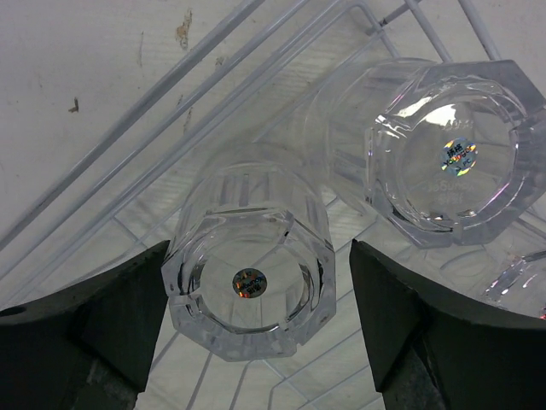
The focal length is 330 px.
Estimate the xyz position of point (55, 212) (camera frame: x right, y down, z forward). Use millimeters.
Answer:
(-153, 3, 225)

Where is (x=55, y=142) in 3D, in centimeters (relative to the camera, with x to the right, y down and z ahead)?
(-14.2, -4.2, 21.0)

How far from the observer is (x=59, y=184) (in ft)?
0.719

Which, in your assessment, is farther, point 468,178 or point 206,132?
point 206,132

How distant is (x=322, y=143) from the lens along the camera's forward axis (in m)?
0.215

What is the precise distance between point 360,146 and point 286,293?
0.060 m

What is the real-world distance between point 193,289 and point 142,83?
14.1cm

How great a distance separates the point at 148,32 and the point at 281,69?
0.261ft

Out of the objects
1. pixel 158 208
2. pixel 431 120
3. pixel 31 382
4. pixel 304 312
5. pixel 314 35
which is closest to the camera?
pixel 31 382

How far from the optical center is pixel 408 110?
10.5 centimetres

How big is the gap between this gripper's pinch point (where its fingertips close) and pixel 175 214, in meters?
0.104

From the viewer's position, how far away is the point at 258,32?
0.193 m

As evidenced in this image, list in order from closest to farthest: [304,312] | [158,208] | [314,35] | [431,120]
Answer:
[431,120]
[304,312]
[314,35]
[158,208]

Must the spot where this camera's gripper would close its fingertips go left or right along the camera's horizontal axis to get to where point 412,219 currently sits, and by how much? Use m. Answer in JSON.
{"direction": "right", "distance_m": 0.056}

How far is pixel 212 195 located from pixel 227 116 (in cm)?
9.7

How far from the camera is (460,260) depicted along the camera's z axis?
245 mm

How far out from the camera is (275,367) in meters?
0.274

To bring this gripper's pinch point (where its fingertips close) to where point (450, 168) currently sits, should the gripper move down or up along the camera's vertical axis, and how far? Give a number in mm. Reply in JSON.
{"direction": "up", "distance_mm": 38}

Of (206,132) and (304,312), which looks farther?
(206,132)

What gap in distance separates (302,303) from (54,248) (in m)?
0.200

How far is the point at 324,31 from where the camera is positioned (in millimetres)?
193

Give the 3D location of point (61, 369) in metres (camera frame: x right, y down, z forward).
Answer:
(-0.045, 0.034, 0.069)

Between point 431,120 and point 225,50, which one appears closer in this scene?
point 431,120

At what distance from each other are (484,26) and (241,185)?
180 millimetres

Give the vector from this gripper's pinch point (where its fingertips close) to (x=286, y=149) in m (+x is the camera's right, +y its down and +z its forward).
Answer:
(0.013, -0.062, 0.068)

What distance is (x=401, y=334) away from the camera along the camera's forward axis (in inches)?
3.41

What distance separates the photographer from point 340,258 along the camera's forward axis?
0.243 m
